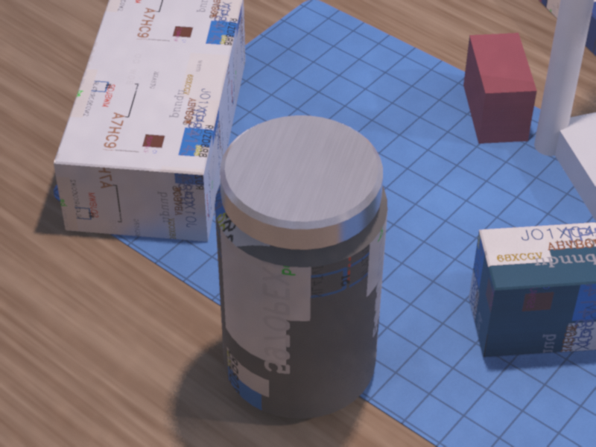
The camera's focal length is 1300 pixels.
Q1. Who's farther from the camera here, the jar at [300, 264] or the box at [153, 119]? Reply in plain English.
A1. Of the jar at [300, 264] and the box at [153, 119], the one farther from the camera is the box.

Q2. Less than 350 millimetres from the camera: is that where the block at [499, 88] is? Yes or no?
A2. No.

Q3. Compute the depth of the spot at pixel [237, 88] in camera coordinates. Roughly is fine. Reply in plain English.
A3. In camera coordinates, the spot at pixel [237, 88] has a depth of 709 millimetres.

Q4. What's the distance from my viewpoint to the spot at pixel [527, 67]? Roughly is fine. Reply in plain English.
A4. The camera depth at the spot at pixel [527, 67] is 681 millimetres.

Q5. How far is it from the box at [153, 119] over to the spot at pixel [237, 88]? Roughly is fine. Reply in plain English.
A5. Straight-line distance, the box at [153, 119] to the spot at pixel [237, 88]: 88 millimetres.

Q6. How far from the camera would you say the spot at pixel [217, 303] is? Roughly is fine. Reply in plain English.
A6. The range from the camera to the spot at pixel [217, 303] is 614 millimetres.

